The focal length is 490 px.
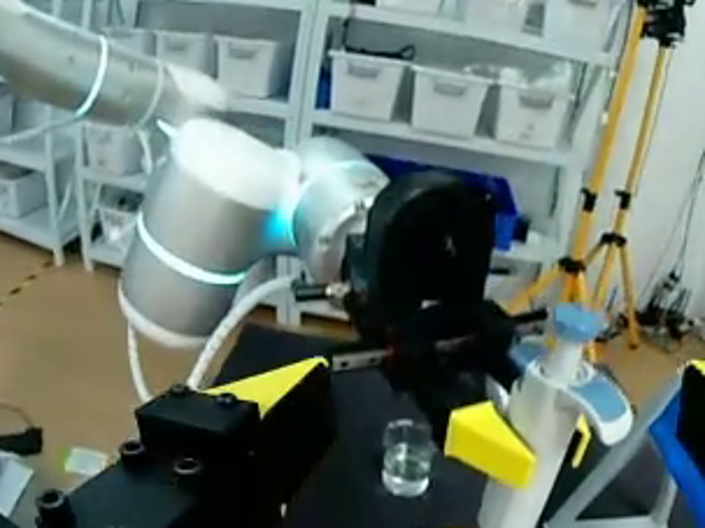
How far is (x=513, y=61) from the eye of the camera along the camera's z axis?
2009 mm

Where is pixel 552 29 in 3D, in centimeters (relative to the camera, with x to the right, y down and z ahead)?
(70.9, -87.8, 156.4)

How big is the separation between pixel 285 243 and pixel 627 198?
1889 millimetres

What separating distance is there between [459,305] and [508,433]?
0.318ft

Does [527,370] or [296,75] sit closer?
[527,370]

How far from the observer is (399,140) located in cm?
238.0

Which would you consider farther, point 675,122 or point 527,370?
point 675,122

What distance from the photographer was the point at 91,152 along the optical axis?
2.138 meters

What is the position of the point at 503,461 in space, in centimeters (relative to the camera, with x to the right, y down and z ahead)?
(5.8, 8.5, 19.0)

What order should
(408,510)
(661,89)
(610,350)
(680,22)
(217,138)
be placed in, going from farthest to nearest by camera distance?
(610,350)
(661,89)
(680,22)
(408,510)
(217,138)

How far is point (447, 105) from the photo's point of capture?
5.511ft

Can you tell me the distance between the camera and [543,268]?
2.344 metres

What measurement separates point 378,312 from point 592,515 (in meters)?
0.492

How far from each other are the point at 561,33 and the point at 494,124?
0.439 meters

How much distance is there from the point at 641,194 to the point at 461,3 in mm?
1406

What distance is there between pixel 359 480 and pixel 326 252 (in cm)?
39.0

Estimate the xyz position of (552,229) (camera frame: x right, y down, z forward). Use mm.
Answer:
(943, -159, 2186)

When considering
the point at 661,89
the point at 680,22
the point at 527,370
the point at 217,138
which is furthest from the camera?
the point at 661,89

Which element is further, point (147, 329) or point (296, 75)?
point (296, 75)

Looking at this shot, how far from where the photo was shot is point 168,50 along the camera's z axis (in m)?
1.915

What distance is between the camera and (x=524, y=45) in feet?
5.208

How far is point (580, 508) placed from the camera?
471 mm

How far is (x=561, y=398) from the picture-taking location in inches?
6.73
